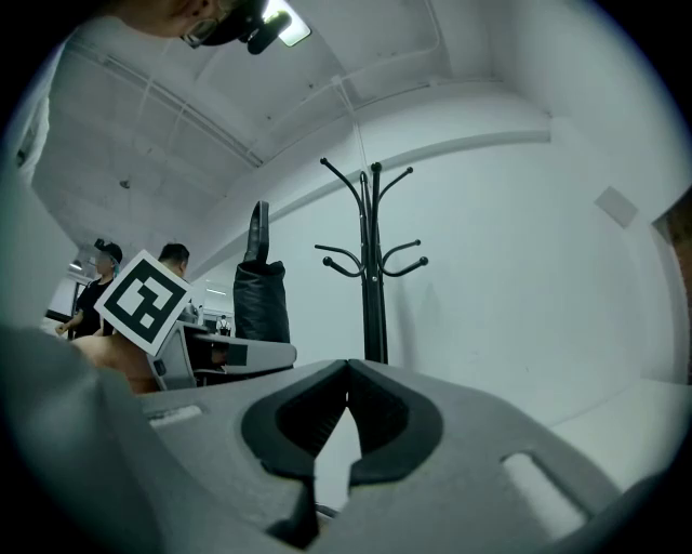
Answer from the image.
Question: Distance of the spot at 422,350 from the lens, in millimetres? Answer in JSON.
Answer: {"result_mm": 579}

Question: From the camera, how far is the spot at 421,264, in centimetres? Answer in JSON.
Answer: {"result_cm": 37.5}

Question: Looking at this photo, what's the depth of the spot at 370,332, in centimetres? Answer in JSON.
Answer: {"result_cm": 37.5}

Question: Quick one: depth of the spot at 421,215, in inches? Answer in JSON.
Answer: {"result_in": 29.6}

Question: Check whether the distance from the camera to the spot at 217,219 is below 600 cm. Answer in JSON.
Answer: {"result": true}

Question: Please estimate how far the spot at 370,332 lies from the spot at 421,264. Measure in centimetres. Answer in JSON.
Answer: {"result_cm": 20.5}

